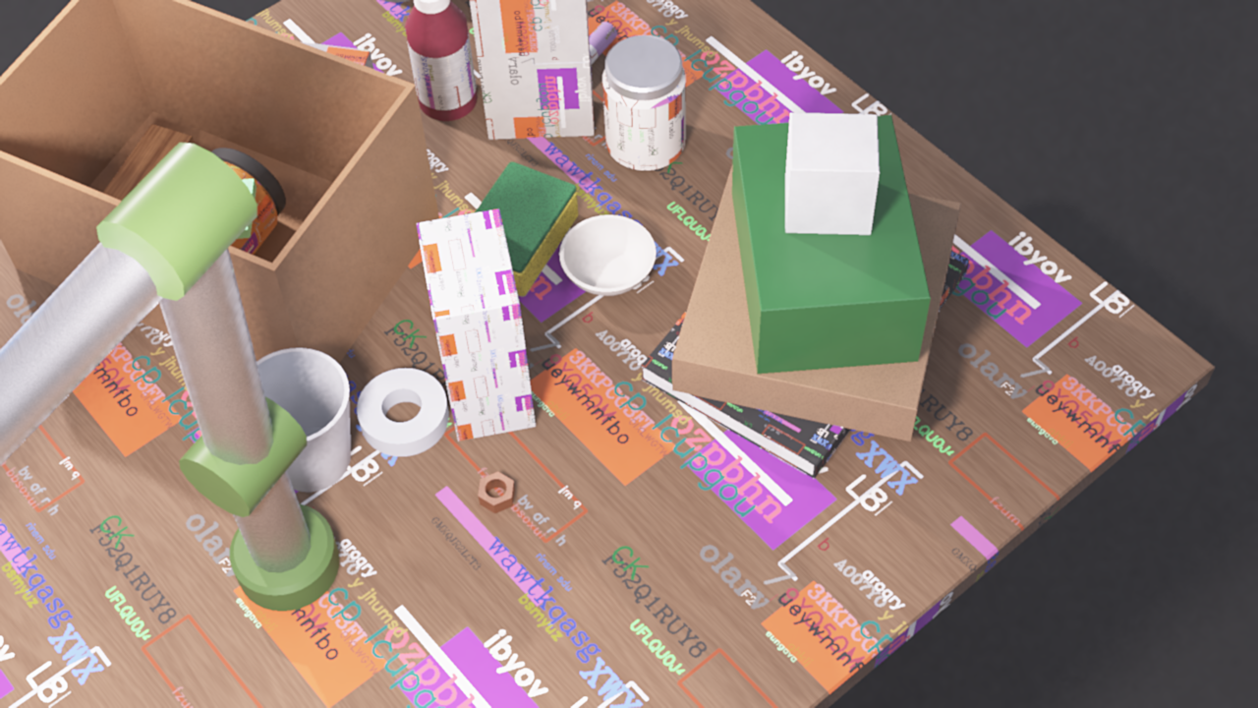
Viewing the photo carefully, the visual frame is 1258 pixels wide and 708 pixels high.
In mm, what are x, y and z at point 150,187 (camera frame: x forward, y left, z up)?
(953, 256, 89)

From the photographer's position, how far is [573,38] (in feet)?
4.836

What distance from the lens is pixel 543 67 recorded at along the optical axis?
1.501m

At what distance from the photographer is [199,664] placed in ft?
4.265

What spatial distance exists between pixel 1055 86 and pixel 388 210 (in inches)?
50.16

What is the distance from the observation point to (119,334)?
99.8 centimetres

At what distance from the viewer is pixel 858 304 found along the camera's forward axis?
4.210 ft

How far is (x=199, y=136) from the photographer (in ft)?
5.192

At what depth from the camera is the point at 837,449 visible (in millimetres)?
1388

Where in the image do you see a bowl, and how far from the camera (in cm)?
(607, 255), 149.5 cm

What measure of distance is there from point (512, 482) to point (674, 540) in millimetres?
132

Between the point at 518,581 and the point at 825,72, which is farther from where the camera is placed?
the point at 825,72

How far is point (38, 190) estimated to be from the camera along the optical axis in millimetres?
1367

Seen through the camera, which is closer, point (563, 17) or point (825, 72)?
point (563, 17)

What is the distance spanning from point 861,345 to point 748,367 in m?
0.088

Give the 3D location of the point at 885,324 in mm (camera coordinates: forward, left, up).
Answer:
(1306, -188, 22)

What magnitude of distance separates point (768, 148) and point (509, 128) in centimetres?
29.3

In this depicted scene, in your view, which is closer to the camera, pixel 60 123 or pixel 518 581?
pixel 518 581

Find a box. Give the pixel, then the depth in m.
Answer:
(831, 173), 1.260 m
